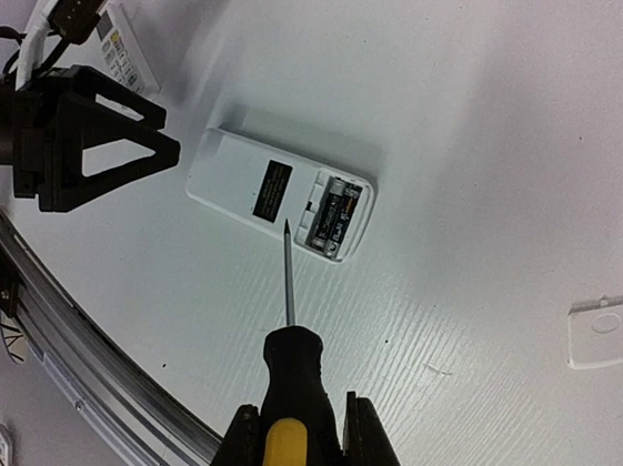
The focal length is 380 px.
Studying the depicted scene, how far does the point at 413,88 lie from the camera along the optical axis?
219 mm

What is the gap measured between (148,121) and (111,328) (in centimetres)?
20.4

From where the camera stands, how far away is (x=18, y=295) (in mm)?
399

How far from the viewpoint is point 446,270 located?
0.701 feet

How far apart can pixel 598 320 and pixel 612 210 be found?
6.4cm

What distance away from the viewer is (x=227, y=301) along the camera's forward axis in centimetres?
27.4

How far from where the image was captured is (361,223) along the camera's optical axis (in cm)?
22.5

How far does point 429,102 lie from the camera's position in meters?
0.216

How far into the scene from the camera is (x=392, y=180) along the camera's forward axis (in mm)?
226

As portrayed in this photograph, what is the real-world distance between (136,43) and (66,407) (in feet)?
1.370

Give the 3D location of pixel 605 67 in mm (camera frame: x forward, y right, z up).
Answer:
(170, 180, 100)

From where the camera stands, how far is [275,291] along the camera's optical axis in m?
0.258

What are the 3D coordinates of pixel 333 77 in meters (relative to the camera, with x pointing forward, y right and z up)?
(0.240, 0.015, 0.104)

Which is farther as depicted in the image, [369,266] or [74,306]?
[74,306]

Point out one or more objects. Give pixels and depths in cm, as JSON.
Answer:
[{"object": "screwdriver", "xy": [289, 353], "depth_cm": 10.0}, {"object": "batteries", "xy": [338, 209], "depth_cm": 22.5}, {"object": "remote control", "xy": [245, 182], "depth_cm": 24.5}]

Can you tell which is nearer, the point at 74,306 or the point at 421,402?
the point at 421,402

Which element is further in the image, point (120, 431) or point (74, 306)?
point (74, 306)

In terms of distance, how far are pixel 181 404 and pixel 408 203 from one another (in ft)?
0.819
